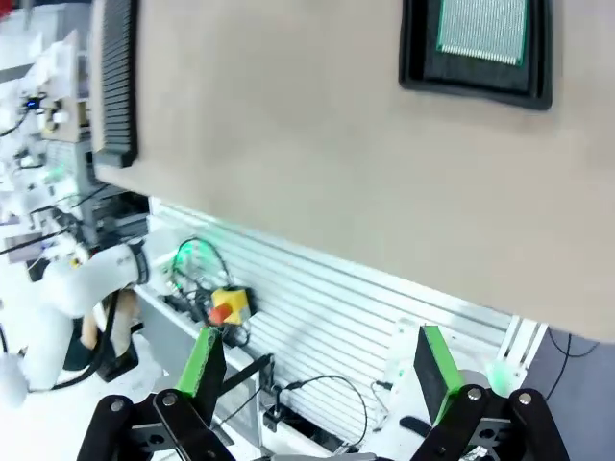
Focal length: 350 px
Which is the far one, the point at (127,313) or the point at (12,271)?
The point at (12,271)
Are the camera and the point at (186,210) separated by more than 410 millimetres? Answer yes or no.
Yes
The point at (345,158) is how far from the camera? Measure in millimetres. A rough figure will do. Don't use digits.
Three hundred eighty-four millimetres
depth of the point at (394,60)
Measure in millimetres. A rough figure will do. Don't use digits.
Three hundred twelve millimetres
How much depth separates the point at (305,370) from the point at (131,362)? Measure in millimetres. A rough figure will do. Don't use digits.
One thousand six hundred six millimetres
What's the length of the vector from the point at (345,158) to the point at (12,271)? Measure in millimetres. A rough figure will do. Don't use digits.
Four thousand seven hundred ninety-two millimetres
